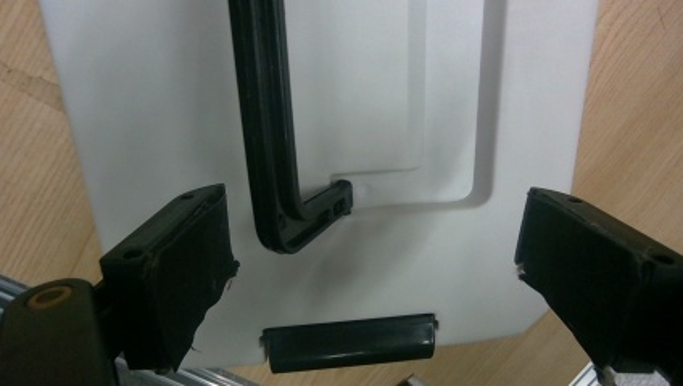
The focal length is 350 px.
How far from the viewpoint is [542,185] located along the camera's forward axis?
13.4 centimetres

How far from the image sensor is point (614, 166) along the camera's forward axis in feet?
0.52

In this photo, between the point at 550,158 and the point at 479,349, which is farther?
the point at 479,349

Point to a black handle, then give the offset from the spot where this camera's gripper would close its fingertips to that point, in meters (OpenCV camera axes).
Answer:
[266,145], offset (-0.027, -0.019, -0.033)

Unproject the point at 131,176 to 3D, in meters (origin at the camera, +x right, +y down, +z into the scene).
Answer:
(-0.074, -0.006, 0.122)

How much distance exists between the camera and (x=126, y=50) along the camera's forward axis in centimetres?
11.2

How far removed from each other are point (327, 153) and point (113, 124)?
73 millimetres

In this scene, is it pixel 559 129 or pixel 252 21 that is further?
pixel 559 129

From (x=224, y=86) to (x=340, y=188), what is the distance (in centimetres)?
5.2

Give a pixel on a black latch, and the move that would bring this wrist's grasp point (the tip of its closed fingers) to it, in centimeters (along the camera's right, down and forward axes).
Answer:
(350,343), offset (-0.6, 5.4, 3.0)

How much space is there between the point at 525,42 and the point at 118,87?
0.454 ft

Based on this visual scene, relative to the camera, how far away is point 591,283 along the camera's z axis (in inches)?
2.87

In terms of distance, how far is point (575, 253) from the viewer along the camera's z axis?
0.08m

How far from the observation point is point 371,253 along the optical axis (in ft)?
0.45

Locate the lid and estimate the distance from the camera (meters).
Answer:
(450, 97), 0.126 meters

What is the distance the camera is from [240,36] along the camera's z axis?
0.243 feet

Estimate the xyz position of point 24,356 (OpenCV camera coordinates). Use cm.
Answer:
(-4.6, 2.3, 5.0)

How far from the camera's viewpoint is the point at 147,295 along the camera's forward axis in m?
0.06

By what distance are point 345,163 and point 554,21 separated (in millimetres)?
87

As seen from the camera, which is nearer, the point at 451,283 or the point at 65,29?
the point at 65,29
